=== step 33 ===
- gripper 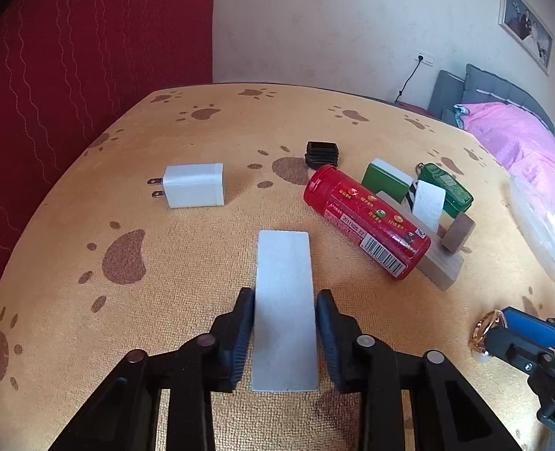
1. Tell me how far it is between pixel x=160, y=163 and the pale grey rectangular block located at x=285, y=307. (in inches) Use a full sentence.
From pixel x=160, y=163 to the pale grey rectangular block located at x=285, y=307 it is 7.2 in.
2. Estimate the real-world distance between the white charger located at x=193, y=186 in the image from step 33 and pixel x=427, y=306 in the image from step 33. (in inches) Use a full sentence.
In the real scene, the white charger located at x=193, y=186 in the image from step 33 and pixel x=427, y=306 in the image from step 33 are separated by 7.0 in, point to point.
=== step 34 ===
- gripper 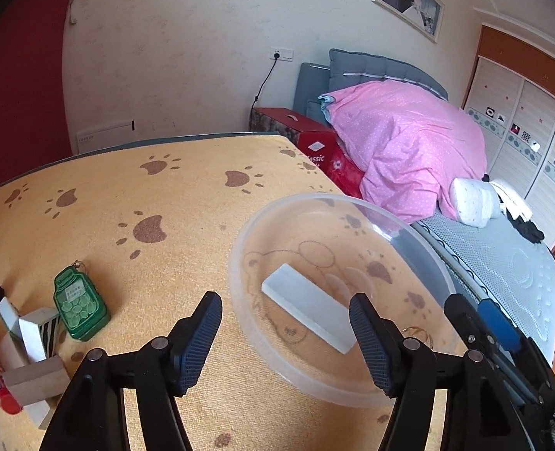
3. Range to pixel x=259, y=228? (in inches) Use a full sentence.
The range from the camera to pixel x=259, y=228 is 8.5 in.
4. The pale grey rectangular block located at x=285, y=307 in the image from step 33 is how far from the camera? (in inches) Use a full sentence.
The distance between the camera and the pale grey rectangular block located at x=285, y=307 in the image from step 33 comes out to 4.5 in.
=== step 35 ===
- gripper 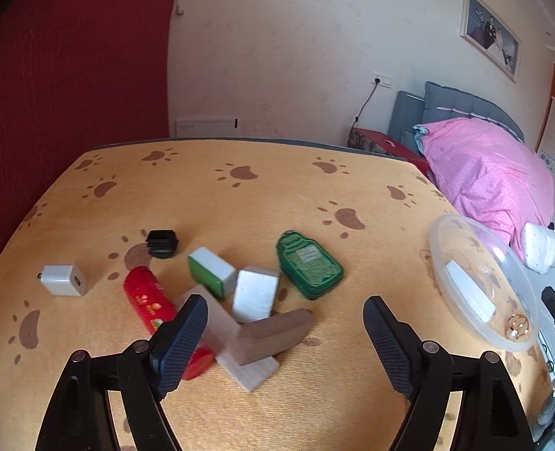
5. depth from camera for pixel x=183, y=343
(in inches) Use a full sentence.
Pixel x=183, y=343 has a depth from the camera of 3.1 in.
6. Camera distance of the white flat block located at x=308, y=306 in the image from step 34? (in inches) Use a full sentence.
Relative to the camera, the white flat block located at x=308, y=306 in the image from step 34 sits at a depth of 7.1 in.
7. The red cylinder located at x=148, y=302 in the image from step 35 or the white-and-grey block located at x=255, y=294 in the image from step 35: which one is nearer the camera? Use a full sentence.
Depth-wise, of the red cylinder located at x=148, y=302 in the image from step 35 and the white-and-grey block located at x=255, y=294 in the image from step 35, the nearer is the red cylinder.
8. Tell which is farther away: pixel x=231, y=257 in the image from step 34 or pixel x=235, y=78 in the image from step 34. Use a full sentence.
Of the pair pixel x=231, y=257 in the image from step 34 and pixel x=235, y=78 in the image from step 34, the one farther out is pixel x=235, y=78 in the image from step 34.
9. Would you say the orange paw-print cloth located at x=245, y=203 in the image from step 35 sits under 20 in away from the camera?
yes
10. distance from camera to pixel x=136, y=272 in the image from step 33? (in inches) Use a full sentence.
The estimated depth of pixel x=136, y=272 in the image from step 33 from the camera is 5.2 in.
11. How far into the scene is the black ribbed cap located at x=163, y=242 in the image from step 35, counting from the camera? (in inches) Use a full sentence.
In camera coordinates, the black ribbed cap located at x=163, y=242 in the image from step 35 has a depth of 8.0 in.
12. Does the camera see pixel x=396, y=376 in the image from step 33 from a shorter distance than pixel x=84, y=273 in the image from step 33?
yes
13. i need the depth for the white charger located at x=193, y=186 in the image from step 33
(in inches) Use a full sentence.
The camera sees the white charger located at x=193, y=186 in the image from step 33 at a depth of 6.1 in.
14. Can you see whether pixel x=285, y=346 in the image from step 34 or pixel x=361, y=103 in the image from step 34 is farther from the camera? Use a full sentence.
Given pixel x=285, y=346 in the image from step 34 and pixel x=361, y=103 in the image from step 34, the farther one from the lens is pixel x=361, y=103 in the image from step 34.
